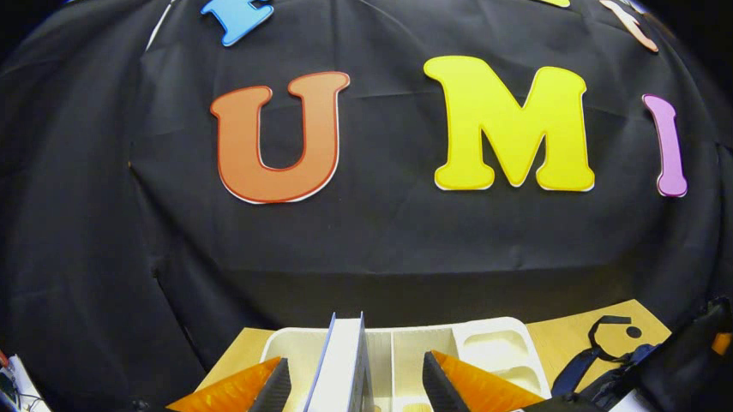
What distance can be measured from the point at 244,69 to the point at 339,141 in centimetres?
29.4

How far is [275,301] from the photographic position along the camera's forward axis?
1.801 feet

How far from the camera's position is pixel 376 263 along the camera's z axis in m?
0.51

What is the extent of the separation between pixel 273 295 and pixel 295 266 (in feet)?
0.35

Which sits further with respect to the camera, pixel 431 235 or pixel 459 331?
pixel 431 235

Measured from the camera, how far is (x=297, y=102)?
47.8 cm

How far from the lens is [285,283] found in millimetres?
535

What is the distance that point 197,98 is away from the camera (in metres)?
0.48

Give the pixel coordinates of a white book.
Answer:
(633,410)

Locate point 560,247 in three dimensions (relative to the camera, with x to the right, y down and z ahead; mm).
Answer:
(404, 81, 455)

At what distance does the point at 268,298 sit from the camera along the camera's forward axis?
550mm

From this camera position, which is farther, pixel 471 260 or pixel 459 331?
pixel 471 260

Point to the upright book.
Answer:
(338, 405)

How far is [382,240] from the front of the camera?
50.0 centimetres

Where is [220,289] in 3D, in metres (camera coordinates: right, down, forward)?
(-0.362, 0.226, 0.573)

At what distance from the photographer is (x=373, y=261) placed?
1.662 ft

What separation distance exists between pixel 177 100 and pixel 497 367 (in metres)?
0.82

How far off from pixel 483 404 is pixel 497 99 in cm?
51.3
